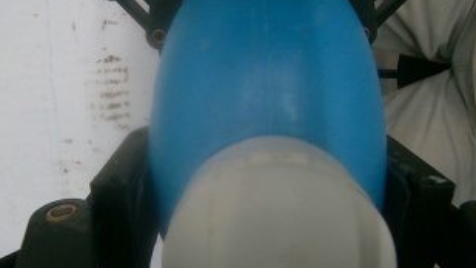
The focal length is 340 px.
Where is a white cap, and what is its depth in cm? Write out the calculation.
Position in the image: (279, 254)
Edges: (168, 229), (387, 229)
Size in pixels = 387 - 168 = 219 px
Actual size ≈ 3.9 cm
Depth = focal length * actual size / size in pixels = 340 * 3.9 / 219 = 6.1 cm
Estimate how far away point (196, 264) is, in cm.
5.7
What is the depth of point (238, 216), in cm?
5.6
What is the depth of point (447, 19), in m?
0.410
